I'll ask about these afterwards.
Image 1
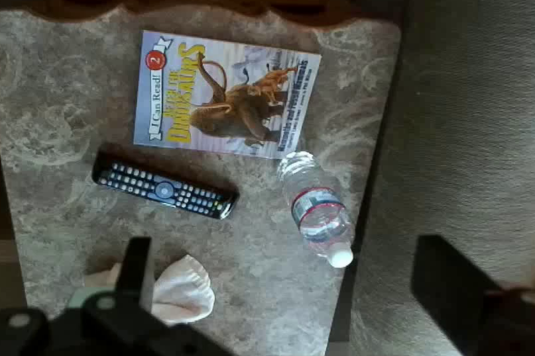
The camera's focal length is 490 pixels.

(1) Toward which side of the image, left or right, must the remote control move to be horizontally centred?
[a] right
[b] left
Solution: a
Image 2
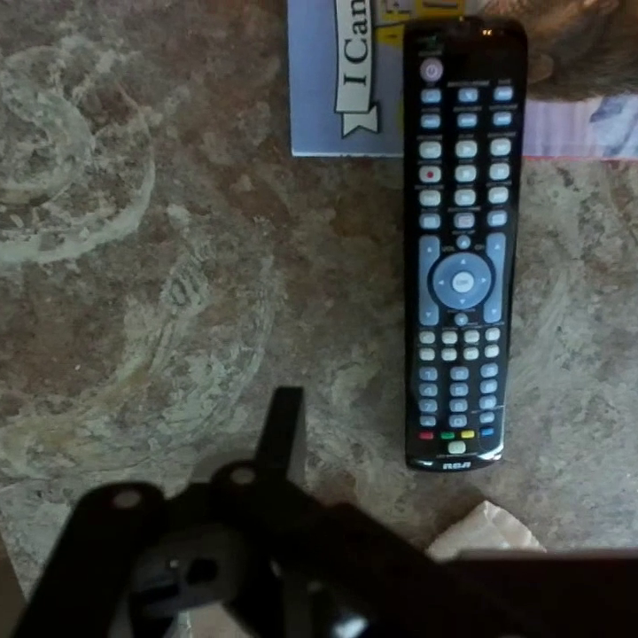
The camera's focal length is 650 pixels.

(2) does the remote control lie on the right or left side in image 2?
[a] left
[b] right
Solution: b
